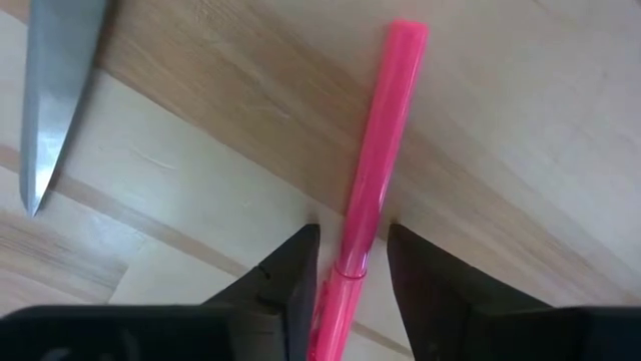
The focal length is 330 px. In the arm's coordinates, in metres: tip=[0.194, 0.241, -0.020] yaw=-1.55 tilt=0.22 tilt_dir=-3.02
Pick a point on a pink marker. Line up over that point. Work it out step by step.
Pink marker: at (376, 159)
Where the gripper would land: (353, 238)
Offset right in the image ≈ 0.003 m
Offset up in the image ≈ 0.035 m
Image right, in the arm's axes = (cos(yaw), sin(yaw)) = (cos(-1.55), sin(-1.55)) = (0.021, -1.000)
Image up, in the arm's axes = (-sin(yaw), cos(yaw)) = (1.000, 0.021)
Move = offset right * image right + offset up * image up = 0.003 * (0.021, -1.000) + 0.035 * (1.000, 0.021) = (0.035, -0.002) m
Goal = tip + move = (0.194, 0.241) + (0.035, -0.002) = (0.229, 0.239) m
Length of the move = sqrt(0.035^2 + (-0.002)^2) = 0.035 m
Lined up already (within 0.02 m)? 0.035 >= 0.02, so no
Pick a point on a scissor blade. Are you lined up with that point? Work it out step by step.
Scissor blade: at (55, 90)
Where the gripper would land: (353, 238)
Offset right in the image ≈ -0.072 m
Offset up in the image ≈ 0.053 m
Image right, in the arm's axes = (cos(yaw), sin(yaw)) = (cos(-1.55), sin(-1.55)) = (0.021, -1.000)
Image up, in the arm's axes = (-sin(yaw), cos(yaw)) = (1.000, 0.021)
Move = offset right * image right + offset up * image up = -0.072 * (0.021, -1.000) + 0.053 * (1.000, 0.021) = (0.051, 0.073) m
Goal = tip + move = (0.194, 0.241) + (0.051, 0.073) = (0.245, 0.314) m
Length of the move = sqrt(0.051^2 + 0.073^2) = 0.089 m
Lined up (within 0.02 m)? 0.089 >= 0.02, so no
